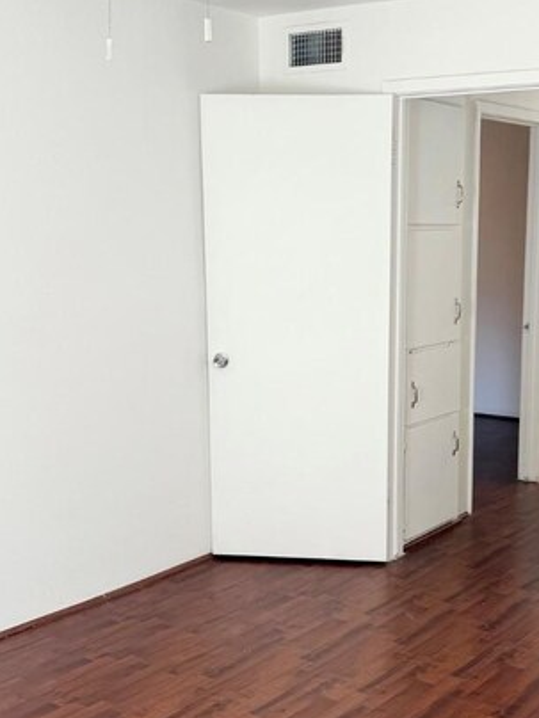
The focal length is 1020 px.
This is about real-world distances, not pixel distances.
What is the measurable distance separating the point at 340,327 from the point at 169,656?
1.62 metres

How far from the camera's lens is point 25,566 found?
3.95 meters

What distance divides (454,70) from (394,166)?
1.52ft

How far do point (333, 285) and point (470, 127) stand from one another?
4.06 ft

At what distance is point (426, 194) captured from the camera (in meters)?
4.73

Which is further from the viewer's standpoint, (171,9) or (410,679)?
(171,9)

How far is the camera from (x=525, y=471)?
20.1 ft

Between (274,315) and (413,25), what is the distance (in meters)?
1.35

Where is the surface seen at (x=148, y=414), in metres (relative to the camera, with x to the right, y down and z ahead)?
(-0.51, 0.24, 4.41)

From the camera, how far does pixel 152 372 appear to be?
4.42m

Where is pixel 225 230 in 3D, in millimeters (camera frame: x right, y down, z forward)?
(-189, -564, 4586)

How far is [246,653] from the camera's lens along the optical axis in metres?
3.66

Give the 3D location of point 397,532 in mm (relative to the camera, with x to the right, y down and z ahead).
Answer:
(595, 806, 4658)

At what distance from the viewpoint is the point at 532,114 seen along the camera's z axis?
5.73 m

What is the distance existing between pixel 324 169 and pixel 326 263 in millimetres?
401

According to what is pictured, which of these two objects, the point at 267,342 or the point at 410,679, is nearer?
the point at 410,679

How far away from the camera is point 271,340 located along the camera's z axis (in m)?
4.58

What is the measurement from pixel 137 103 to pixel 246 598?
2.07m

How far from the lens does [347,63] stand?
15.0ft

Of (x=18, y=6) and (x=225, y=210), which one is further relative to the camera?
(x=225, y=210)

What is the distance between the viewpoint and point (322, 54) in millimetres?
4658
